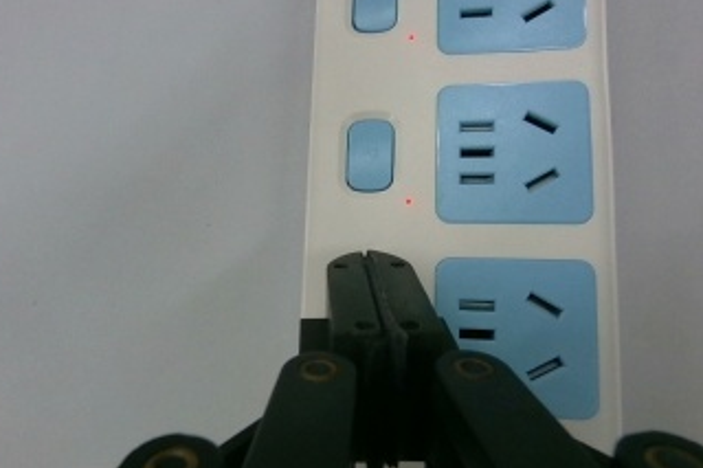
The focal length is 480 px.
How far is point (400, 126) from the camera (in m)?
0.118
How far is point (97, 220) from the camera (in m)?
0.162
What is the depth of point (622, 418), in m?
0.126
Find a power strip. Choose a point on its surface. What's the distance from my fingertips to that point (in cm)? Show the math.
Where the fingertips would meet: pixel (368, 291), depth ≈ 11.4 cm
Power strip: pixel (517, 150), depth ≈ 11.2 cm
Ahead = object depth − fingertip depth = 11.2 − 11.4 = -0.2 cm
Right of the fingertips ≈ 3.5 cm
Down from the fingertips ≈ -3.3 cm
Straight-line distance = √(ahead² + right² + down²) = √((-0.2)² + 3.5² + (-3.3)²) = 4.8 cm
